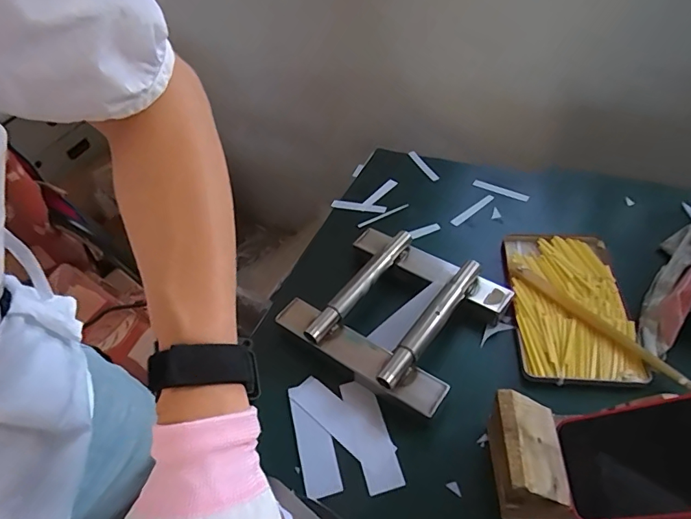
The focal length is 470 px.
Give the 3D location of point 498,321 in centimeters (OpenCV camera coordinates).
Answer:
(16.6, 6.7, 50.9)

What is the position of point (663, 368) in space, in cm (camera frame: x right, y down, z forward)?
(29.9, 10.3, 44.0)

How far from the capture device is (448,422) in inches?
17.47

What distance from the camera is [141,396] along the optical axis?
19.52 inches

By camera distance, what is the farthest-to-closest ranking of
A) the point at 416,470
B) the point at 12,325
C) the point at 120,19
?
1. the point at 416,470
2. the point at 12,325
3. the point at 120,19

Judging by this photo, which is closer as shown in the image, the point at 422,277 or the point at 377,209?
the point at 422,277

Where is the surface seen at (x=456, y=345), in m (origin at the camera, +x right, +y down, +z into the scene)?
(0.121, 0.094, 0.510)

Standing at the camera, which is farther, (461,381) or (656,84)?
(656,84)

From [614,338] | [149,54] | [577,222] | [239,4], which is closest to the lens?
[149,54]

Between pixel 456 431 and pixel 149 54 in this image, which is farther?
pixel 456 431

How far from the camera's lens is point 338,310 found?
0.50 metres

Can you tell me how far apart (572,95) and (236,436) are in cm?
142.6

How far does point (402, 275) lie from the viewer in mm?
552

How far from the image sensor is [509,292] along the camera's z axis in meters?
0.51

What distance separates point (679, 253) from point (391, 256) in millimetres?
323

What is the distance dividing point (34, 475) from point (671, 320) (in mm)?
571

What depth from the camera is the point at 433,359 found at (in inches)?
19.92

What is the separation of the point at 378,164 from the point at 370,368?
1.224 ft

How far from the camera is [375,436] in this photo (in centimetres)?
43.9

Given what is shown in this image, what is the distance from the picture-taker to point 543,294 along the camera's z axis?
0.51 metres

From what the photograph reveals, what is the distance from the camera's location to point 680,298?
468 millimetres

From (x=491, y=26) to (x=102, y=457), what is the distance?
3.864 feet

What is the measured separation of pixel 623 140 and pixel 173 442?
1431 mm
